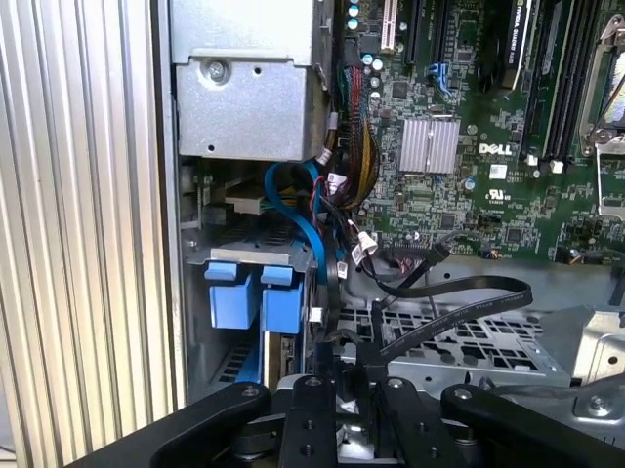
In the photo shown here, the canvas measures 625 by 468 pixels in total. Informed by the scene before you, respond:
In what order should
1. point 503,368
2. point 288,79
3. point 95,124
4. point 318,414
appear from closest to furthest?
1. point 318,414
2. point 288,79
3. point 503,368
4. point 95,124

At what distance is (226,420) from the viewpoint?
0.331 feet

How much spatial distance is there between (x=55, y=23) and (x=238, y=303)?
319mm

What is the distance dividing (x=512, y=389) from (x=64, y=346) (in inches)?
17.08

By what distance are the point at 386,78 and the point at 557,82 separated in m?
0.121

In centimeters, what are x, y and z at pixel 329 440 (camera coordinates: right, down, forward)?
(0.4, 4.5, 8.5)

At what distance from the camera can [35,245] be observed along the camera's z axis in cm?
39.1

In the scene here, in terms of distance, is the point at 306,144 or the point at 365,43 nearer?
the point at 306,144

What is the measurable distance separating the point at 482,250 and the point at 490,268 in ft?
0.108

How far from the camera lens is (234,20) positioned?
17.2cm

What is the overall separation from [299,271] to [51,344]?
0.359 m

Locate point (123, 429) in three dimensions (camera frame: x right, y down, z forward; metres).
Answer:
(-0.219, 0.220, 0.439)

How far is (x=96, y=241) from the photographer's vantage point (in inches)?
15.12

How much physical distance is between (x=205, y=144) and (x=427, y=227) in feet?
0.701

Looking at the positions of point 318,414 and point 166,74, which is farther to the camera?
point 166,74

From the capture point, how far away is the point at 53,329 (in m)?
0.412

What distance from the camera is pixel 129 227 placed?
378 mm

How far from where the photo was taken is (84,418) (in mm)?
443

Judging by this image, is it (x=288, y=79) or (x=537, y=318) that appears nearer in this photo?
(x=288, y=79)

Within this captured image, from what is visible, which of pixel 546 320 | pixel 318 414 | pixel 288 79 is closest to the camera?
pixel 318 414

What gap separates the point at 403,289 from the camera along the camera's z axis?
13.26 inches

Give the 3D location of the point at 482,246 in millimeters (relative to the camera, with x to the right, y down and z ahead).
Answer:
(147, 7, 334)

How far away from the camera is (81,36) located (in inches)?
13.41
